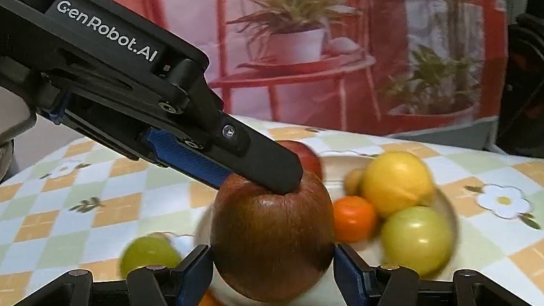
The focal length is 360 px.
**Question:** If you cut the photo vertically between the apple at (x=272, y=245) and the green fruit at (x=417, y=239), would the green fruit at (x=417, y=239) be on the right-hand piece?
**Answer:** Yes.

**Question:** If the apple and the green fruit at (x=417, y=239) swapped places, would the apple look bigger to the camera afterward?
**Answer:** No.

**Question:** If a zoomed-in crop is centered on the orange fruit at (x=354, y=213) and I want it on the apple instead, which way do I slide the crop, left or right?
**Answer:** Left.

**Question:** If the only one of the orange fruit at (x=354, y=213) and the apple left unmoved is the one nearest the lens, is the apple left unmoved?
**Answer:** Yes.

**Question:** If you had to point to where the green fruit at (x=417, y=239) isn't, would you point left or right of centre?
**Answer:** Left.

